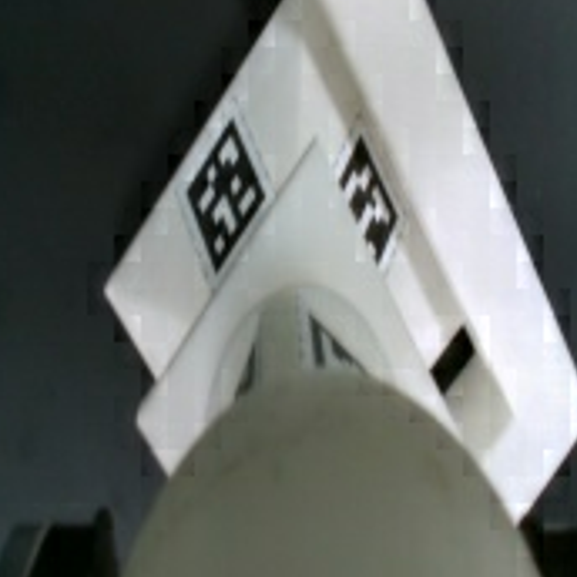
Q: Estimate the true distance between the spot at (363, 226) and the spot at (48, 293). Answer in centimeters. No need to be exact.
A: approximately 11 cm
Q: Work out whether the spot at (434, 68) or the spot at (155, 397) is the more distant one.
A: the spot at (434, 68)
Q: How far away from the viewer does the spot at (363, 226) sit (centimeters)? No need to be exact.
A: approximately 18 cm
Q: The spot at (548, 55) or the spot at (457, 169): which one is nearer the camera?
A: the spot at (457, 169)
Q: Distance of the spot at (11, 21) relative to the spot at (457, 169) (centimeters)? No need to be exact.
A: approximately 14 cm
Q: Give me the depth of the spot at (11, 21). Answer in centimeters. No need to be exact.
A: approximately 17 cm
